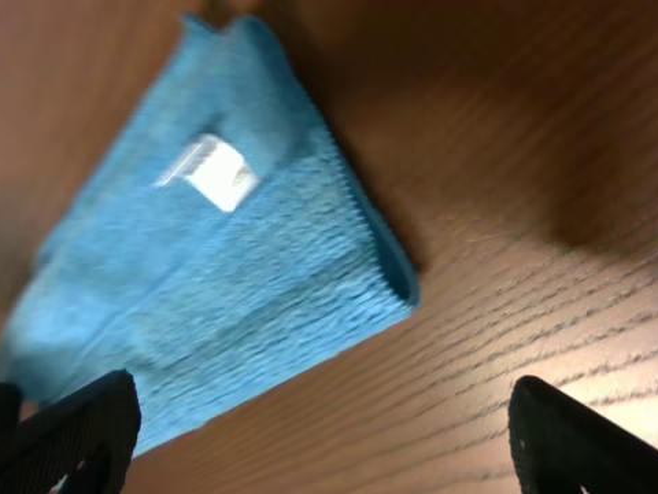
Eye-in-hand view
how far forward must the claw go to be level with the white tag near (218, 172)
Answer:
Around 84 millimeters to go.
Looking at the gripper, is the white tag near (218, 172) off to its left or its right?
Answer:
I'd say left.
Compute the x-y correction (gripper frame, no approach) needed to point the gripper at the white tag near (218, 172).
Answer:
You'd move 37 millimeters to the left and 29 millimeters up.
